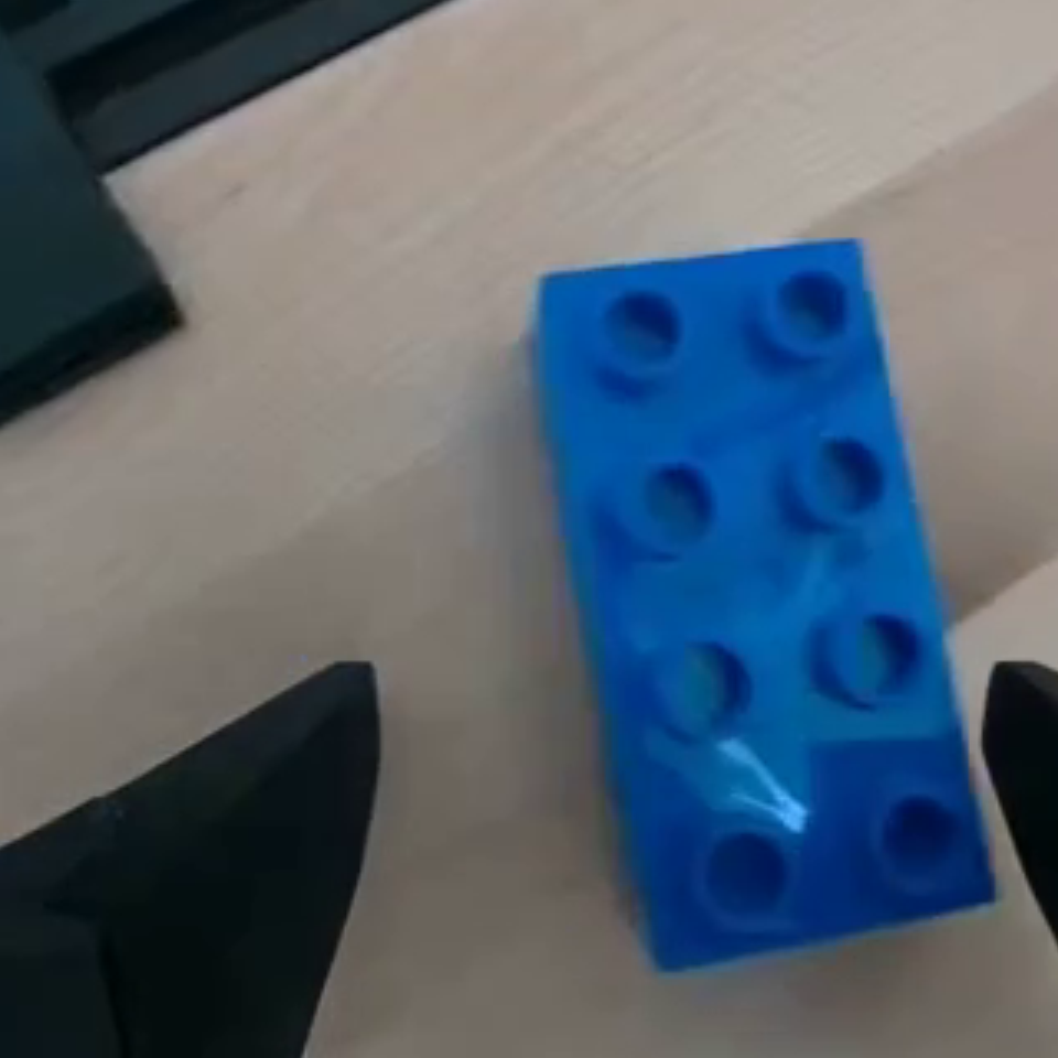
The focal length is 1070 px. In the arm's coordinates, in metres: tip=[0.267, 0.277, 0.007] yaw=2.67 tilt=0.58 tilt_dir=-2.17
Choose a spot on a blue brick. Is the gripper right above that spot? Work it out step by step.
Blue brick: at (765, 596)
Spot straight below the gripper: (681, 698)
Gap right in the image ~ 0.003 m
Gap up in the image ~ 0.007 m
Image right, in the arm's axes = (cos(yaw), sin(yaw)) = (cos(2.67), sin(2.67)) = (-0.891, 0.454)
Image up, in the arm's axes = (-sin(yaw), cos(yaw)) = (-0.454, -0.891)
Move = gap right * image right + gap up * image up = 0.003 * (-0.891, 0.454) + 0.007 * (-0.454, -0.891) = (-0.006, -0.005) m
Goal = tip + move = (0.267, 0.277) + (-0.006, -0.005) = (0.261, 0.272) m
Distance to move = sqrt((-0.006)**2 + (-0.005)**2) = 0.008 m
Lined up (within 0.02 m)? 0.008 < 0.02, so yes
